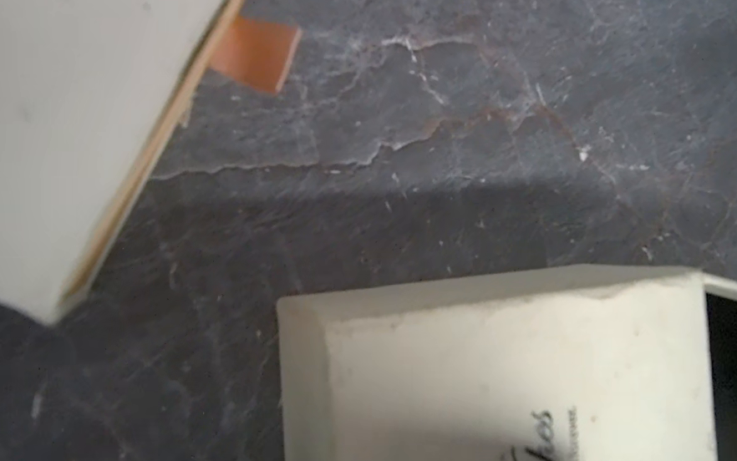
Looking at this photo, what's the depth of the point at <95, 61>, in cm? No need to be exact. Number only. 7
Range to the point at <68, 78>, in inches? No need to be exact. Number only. 3
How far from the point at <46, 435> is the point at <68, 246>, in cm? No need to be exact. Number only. 5
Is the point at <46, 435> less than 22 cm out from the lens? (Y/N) Y
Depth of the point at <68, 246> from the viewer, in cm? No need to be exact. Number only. 7
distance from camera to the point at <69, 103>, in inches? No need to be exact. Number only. 3
